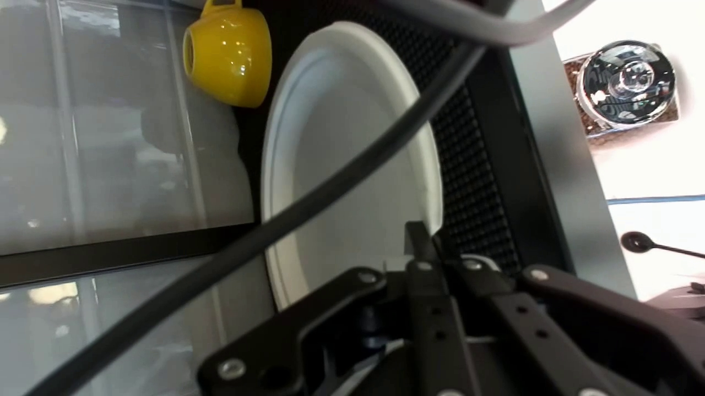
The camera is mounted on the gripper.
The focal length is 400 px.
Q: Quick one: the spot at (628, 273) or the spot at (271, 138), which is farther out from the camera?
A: spot at (271, 138)
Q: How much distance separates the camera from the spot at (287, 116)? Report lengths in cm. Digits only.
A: 30.7
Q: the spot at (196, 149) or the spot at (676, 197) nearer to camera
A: spot at (196, 149)
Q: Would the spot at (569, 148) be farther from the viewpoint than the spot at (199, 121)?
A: No.
